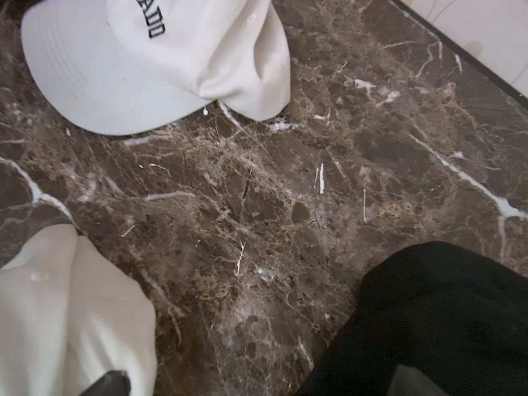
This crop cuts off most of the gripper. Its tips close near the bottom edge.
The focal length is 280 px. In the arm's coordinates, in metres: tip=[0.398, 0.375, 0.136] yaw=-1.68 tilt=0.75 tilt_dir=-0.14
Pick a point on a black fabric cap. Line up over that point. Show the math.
Black fabric cap: at (486, 322)
Spot straight below the gripper: (257, 346)
Error right in the picture ~ 0.109 m
Error up in the picture ~ 0.019 m
Picture right, in the arm's axes = (cos(yaw), sin(yaw)) = (cos(-1.68), sin(-1.68)) = (-0.109, -0.994)
Picture up, in the arm's axes = (-sin(yaw), cos(yaw)) = (0.994, -0.109)
Move = error right * picture right + error up * picture up = 0.109 * (-0.109, -0.994) + 0.019 * (0.994, -0.109) = (0.007, -0.110) m
Goal = tip + move = (0.398, 0.375) + (0.007, -0.110) = (0.405, 0.265) m
Distance to move = sqrt(0.007**2 + (-0.110)**2) = 0.110 m
Lined up to begin with (within 0.02 m)? 0.110 >= 0.02, so no
